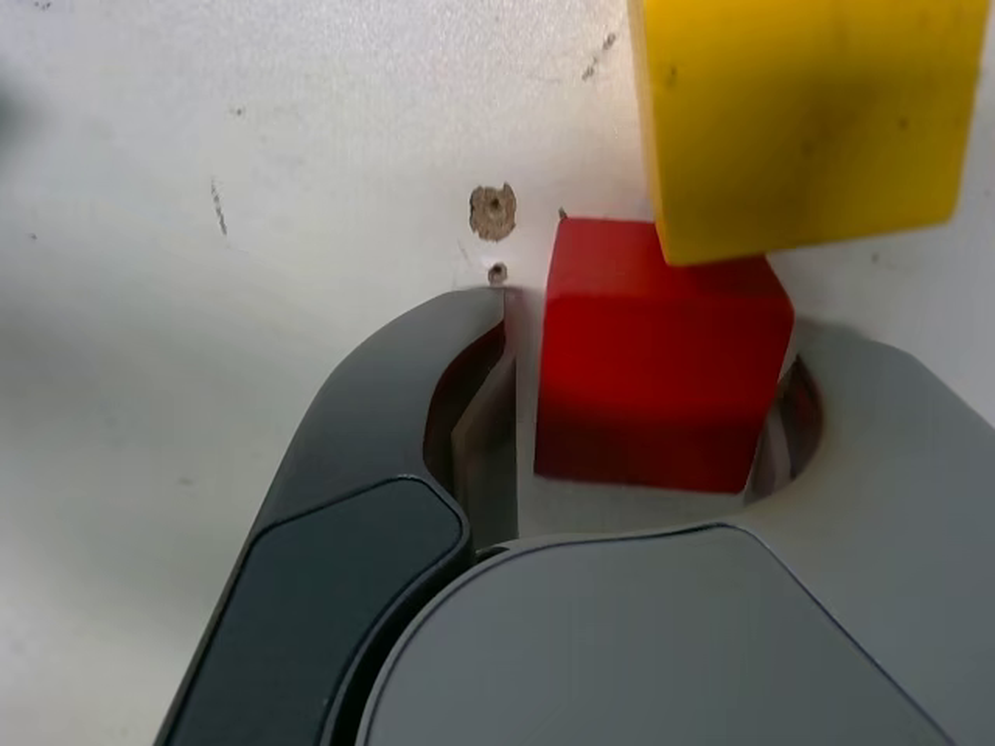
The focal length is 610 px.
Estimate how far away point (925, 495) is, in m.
0.067
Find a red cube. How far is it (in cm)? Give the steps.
Location: (653, 364)
Edges: (542, 345), (781, 369)
Span in the image = sqrt((781 - 542)^2 + (369 - 345)^2) = 240 px
Actual span: about 3.9 cm
Distance from the camera = focal length * actual span / span in the image = 610 * 3.9 / 240 = 9.9 cm
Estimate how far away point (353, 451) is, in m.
0.082
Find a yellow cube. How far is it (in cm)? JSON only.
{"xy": [801, 118], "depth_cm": 7.9}
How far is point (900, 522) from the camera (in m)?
0.064
